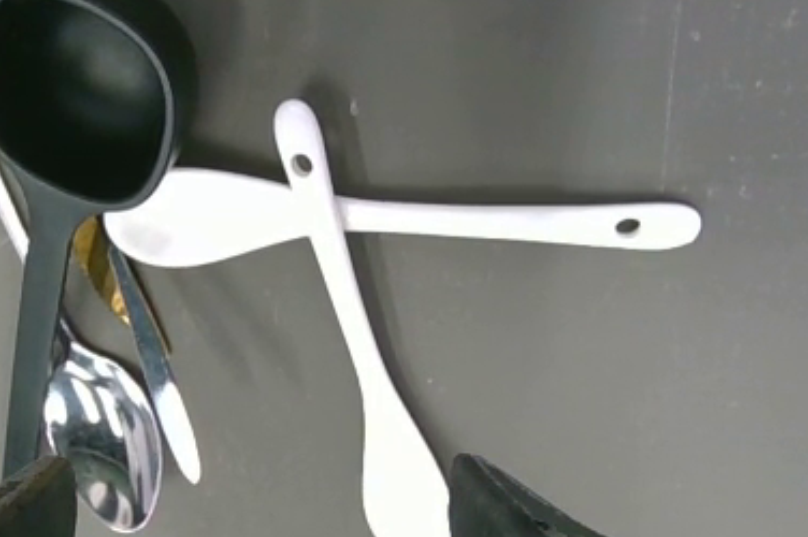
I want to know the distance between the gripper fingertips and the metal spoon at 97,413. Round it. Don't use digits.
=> Ten centimetres
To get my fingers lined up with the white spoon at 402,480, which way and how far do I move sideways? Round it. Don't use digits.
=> Right four centimetres
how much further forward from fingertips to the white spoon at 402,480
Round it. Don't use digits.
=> Four centimetres
